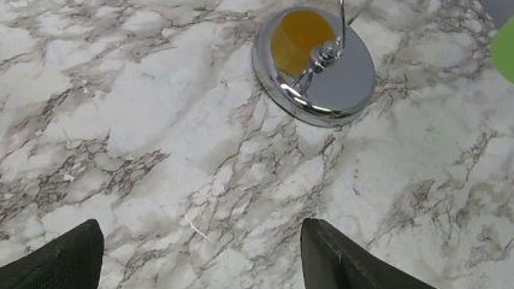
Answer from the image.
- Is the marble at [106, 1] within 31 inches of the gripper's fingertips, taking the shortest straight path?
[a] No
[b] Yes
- [b] Yes
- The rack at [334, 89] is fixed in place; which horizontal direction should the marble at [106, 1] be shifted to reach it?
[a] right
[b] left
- [a] right
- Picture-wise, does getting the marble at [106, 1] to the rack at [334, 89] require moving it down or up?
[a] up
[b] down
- [b] down
